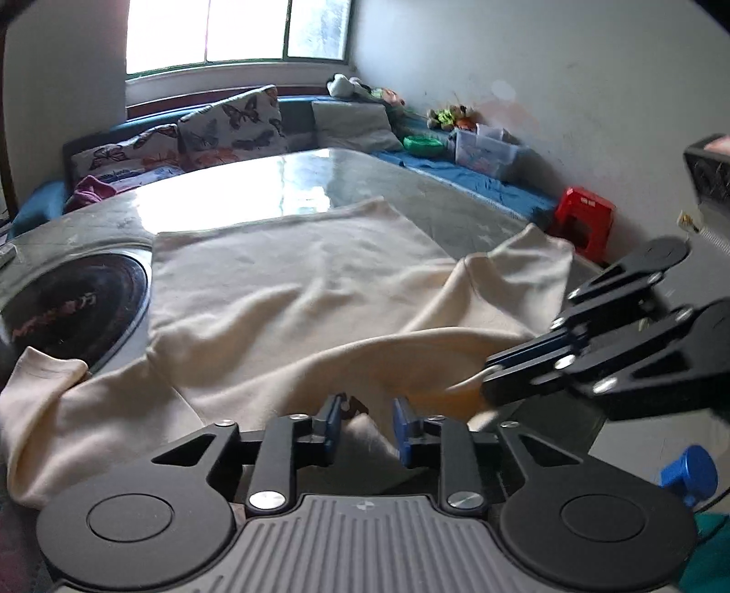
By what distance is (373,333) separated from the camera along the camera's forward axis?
9.38 inches

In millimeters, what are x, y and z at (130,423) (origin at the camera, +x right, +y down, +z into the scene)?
(-138, 58, 156)

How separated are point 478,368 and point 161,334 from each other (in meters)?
0.207

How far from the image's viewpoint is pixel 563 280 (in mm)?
330

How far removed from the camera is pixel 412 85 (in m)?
2.152

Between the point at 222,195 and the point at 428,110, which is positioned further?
the point at 428,110

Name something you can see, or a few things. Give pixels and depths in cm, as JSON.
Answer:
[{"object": "red stool", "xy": [586, 214], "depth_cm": 140.7}, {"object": "counter", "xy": [228, 201], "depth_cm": 41.1}, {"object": "black disc", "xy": [78, 310], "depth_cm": 22.5}]

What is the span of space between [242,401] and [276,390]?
0.027 m

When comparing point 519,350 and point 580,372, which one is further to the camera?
point 519,350

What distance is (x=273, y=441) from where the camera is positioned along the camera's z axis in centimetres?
8.9

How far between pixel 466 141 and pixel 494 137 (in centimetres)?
17.4

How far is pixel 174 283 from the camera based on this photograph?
0.855ft

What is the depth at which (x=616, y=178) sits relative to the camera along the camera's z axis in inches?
55.48

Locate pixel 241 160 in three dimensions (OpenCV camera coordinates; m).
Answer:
(-0.684, -0.882, 1.593)

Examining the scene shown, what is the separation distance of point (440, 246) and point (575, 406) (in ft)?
0.738

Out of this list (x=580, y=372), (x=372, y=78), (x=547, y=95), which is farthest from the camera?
(x=372, y=78)

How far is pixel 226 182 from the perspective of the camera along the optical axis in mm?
475

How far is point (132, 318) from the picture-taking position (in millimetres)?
228
